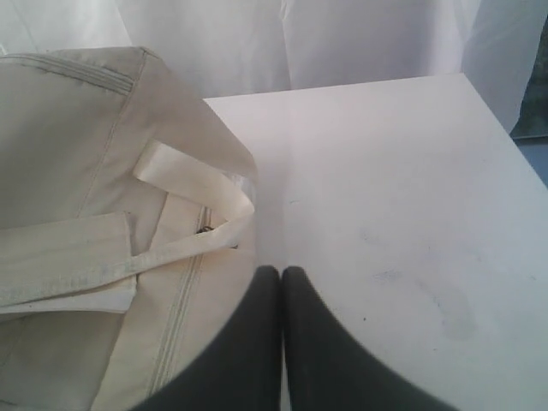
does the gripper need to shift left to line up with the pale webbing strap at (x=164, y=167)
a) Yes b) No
a) Yes

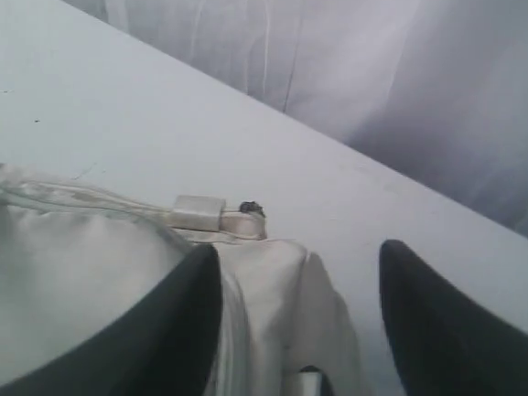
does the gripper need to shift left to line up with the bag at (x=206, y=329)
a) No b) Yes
b) Yes

